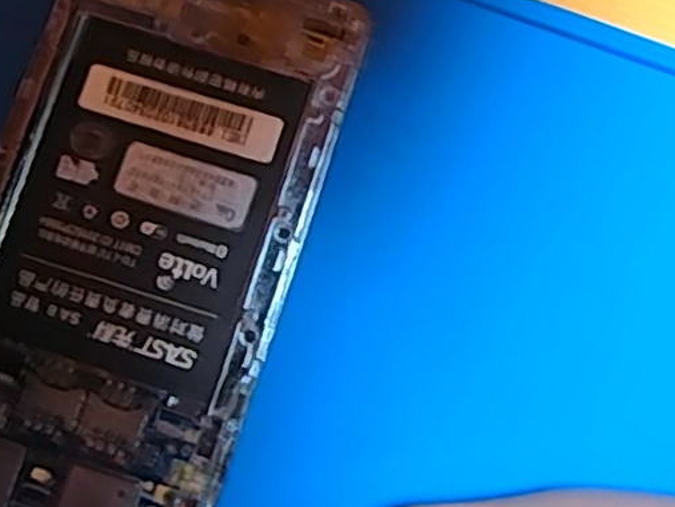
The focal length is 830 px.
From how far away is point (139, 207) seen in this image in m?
0.183

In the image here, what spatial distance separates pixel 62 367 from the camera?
0.177 metres

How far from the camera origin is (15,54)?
21.0 cm

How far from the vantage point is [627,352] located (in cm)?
18.8

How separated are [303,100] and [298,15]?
0.021m

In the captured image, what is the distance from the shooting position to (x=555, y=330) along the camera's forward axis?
18.9 cm

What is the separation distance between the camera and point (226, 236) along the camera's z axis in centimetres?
18.2

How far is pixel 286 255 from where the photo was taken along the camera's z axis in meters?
0.180

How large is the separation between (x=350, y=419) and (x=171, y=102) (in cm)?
8.1

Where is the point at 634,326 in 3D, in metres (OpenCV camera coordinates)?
(0.069, 0.017, 0.190)

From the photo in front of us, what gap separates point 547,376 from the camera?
0.186 metres

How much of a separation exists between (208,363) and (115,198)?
4.2 cm

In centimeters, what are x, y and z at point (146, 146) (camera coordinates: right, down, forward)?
(-4.3, -2.4, 18.5)

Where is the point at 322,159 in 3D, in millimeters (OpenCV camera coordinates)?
(-3, -21, 182)

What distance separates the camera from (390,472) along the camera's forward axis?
0.179 metres

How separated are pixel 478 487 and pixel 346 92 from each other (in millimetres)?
90

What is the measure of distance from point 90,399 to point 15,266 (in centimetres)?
3.5

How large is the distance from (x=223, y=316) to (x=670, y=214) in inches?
4.21
